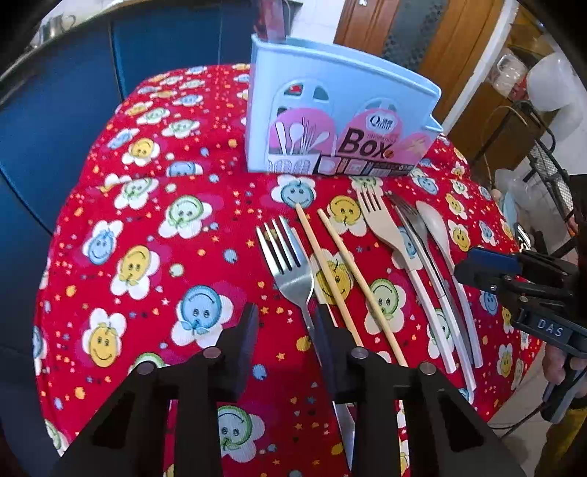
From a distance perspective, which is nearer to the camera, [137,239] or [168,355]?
[168,355]

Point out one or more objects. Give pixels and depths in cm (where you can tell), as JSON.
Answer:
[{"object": "light blue utensil box", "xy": [341, 121], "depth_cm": 14.5}, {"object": "knife", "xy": [273, 20]}, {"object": "cream fork", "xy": [388, 235], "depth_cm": 16.3}, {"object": "steel fork", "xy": [289, 264], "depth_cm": 14.5}]

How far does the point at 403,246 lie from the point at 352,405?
0.386 ft

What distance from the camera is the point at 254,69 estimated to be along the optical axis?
114 mm

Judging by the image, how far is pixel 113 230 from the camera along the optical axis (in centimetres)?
13.6

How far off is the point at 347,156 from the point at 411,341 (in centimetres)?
15.5

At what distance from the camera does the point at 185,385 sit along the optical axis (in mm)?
57

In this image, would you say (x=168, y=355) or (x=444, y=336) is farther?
(x=444, y=336)

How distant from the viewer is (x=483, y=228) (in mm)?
207

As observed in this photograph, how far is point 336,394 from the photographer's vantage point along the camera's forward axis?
0.200ft

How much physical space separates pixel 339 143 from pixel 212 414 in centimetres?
18.6

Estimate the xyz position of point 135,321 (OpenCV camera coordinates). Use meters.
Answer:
(-0.095, 0.044, 0.113)

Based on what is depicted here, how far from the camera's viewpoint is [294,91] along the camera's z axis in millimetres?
122

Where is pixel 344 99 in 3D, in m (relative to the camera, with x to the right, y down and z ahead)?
(0.039, -0.105, 0.128)

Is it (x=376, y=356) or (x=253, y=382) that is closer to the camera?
(x=376, y=356)

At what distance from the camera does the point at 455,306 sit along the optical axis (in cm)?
14.8

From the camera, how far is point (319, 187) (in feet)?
0.597

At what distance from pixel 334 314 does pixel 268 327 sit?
41mm
